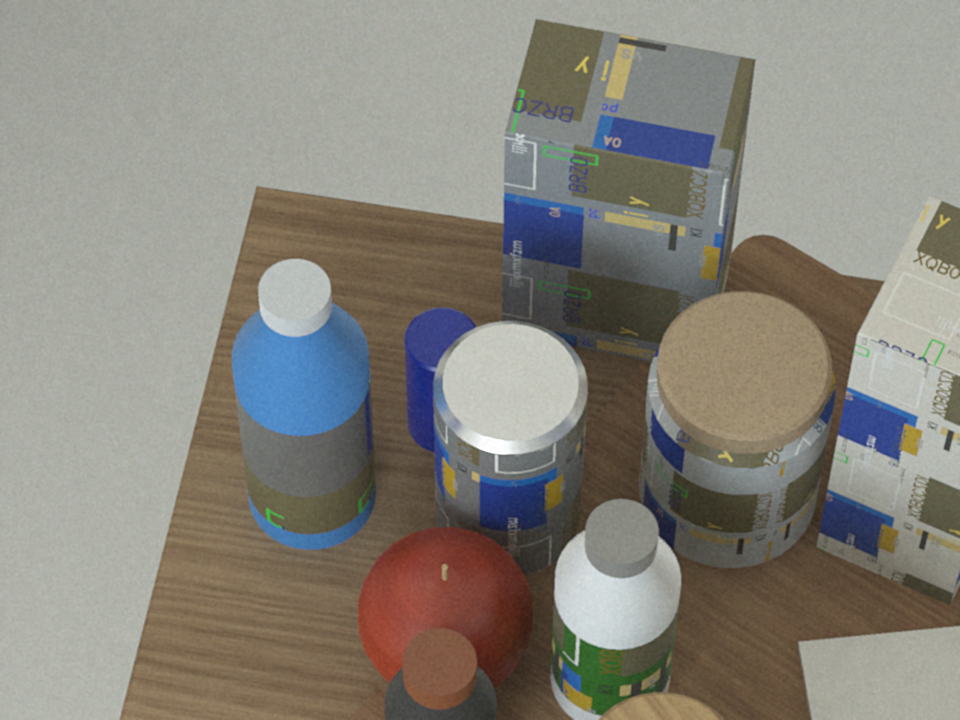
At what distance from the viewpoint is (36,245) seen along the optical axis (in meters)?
2.644

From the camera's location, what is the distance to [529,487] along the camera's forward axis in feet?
4.676

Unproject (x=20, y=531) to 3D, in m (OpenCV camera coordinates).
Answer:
(-0.348, 0.130, 2.512)

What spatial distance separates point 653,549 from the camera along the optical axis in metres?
1.353

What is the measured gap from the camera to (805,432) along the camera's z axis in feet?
4.648

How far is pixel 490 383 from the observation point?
1.411 meters

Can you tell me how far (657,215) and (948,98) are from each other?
4.306 feet

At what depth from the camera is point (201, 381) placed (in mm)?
2579

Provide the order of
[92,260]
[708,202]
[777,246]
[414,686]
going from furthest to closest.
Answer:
1. [92,260]
2. [777,246]
3. [708,202]
4. [414,686]

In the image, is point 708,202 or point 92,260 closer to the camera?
point 708,202

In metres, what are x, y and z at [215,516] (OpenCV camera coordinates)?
(-0.121, 0.072, 1.518)

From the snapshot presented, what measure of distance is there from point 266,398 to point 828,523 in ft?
0.873

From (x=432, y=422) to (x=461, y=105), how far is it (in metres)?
1.227

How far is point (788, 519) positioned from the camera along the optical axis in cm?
147.2

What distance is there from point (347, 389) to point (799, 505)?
0.214 meters

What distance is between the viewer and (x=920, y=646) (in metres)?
1.477

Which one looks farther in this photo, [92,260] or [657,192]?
[92,260]
